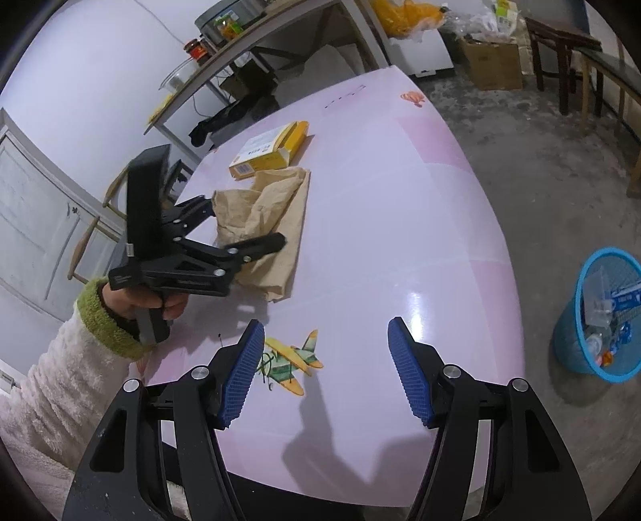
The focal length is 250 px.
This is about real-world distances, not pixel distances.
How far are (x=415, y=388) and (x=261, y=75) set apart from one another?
84.22 inches

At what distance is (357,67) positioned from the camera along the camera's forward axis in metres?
1.024

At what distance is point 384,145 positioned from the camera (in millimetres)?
235

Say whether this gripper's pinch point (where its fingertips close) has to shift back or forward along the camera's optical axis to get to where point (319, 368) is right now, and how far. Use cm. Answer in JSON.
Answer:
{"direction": "forward", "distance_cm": 2.5}

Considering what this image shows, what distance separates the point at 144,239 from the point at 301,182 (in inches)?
6.81

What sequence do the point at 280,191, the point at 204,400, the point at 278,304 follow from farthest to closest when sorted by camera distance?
the point at 280,191 > the point at 278,304 > the point at 204,400

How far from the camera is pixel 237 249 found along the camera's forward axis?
0.183 meters

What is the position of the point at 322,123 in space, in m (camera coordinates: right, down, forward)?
(-0.008, -0.214, 0.330)

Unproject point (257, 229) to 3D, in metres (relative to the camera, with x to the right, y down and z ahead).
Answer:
(-0.064, -0.032, 0.220)

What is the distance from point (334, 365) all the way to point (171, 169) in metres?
1.639

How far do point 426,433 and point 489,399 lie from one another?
63 mm

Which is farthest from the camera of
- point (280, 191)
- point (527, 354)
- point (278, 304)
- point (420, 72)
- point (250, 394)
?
point (420, 72)

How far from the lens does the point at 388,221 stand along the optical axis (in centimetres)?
18.7

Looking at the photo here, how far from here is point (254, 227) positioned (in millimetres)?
218

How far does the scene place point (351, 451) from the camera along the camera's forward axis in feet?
0.380

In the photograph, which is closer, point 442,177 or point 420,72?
point 442,177

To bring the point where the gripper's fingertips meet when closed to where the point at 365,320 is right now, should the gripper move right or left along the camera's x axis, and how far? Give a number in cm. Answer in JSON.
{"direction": "right", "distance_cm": 2.4}

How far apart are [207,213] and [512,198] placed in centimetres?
79.2

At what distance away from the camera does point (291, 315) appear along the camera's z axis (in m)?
0.187

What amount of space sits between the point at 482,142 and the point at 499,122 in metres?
0.180

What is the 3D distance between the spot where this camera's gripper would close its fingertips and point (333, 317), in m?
0.040

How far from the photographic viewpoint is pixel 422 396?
0.228 feet

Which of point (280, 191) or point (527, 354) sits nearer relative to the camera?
point (280, 191)

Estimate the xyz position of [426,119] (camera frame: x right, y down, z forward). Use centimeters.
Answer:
(11.5, -16.9, 23.5)

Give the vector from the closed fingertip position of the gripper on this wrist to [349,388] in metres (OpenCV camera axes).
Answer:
(0.012, 0.040, 0.009)

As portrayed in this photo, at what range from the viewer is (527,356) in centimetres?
39.9

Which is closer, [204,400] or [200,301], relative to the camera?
[204,400]
